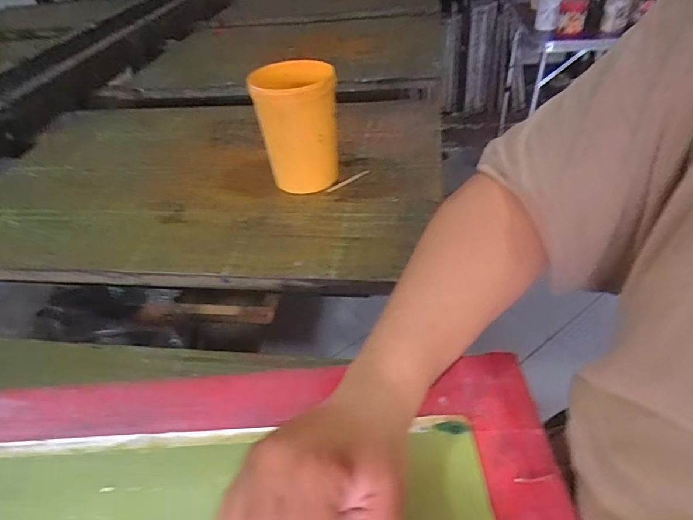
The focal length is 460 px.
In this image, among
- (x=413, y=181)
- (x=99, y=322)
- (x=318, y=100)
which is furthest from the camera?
(x=99, y=322)

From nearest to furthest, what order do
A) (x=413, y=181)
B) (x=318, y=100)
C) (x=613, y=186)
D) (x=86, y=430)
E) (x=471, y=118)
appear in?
(x=613, y=186)
(x=86, y=430)
(x=318, y=100)
(x=413, y=181)
(x=471, y=118)

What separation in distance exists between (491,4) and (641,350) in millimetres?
2344

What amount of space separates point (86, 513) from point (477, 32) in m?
2.31

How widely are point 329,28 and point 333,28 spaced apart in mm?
13

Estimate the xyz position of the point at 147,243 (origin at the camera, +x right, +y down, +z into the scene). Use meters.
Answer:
(-0.203, -0.016, 0.470)

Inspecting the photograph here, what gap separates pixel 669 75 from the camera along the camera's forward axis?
0.21 m

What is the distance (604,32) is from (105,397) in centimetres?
194.5

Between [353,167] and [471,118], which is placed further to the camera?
[471,118]

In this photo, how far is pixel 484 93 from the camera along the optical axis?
89.24 inches

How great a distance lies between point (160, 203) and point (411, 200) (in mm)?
288

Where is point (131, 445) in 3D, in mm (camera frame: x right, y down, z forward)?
(-129, 112, 277)

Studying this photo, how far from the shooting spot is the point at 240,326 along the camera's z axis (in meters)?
1.22

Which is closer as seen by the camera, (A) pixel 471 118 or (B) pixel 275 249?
(B) pixel 275 249

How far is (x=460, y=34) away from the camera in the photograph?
201.8 centimetres

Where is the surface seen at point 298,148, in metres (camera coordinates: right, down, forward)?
(-0.052, -0.121, 0.499)

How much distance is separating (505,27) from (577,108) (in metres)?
2.22

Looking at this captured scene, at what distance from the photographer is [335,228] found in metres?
0.47

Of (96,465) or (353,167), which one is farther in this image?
(353,167)

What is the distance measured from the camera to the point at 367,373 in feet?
0.82

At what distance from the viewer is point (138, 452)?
0.27m

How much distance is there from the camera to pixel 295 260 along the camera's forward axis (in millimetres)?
435

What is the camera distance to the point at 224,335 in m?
1.23
